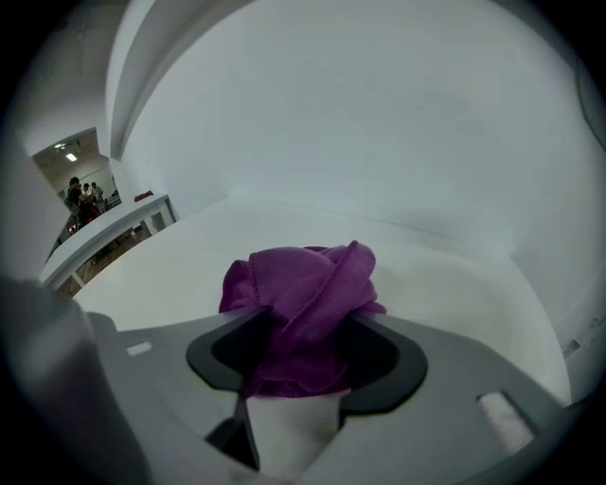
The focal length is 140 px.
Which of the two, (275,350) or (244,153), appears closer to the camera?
(275,350)

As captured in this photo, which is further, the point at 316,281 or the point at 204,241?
the point at 204,241

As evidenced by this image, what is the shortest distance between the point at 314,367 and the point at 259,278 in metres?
0.08

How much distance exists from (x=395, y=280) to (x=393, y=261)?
3.5 centimetres

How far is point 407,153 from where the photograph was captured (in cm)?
17.0

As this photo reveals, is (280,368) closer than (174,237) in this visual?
Yes

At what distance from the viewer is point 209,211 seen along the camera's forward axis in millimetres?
316

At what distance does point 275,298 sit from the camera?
10.0 cm

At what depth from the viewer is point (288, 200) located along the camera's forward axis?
0.31 m

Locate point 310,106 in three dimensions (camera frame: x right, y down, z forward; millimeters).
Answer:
(6, -226, 190)

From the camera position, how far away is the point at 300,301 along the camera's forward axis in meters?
0.09

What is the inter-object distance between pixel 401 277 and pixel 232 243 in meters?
0.24

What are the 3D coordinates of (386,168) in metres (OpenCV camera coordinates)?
(0.127, -0.113, 0.195)

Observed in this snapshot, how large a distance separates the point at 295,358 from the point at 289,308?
37 millimetres

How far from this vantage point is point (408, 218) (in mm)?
216

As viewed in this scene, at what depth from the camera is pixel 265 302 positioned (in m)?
0.10

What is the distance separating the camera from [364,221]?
265 mm

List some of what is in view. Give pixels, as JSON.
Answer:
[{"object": "crumpled purple cloth", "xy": [303, 283]}]
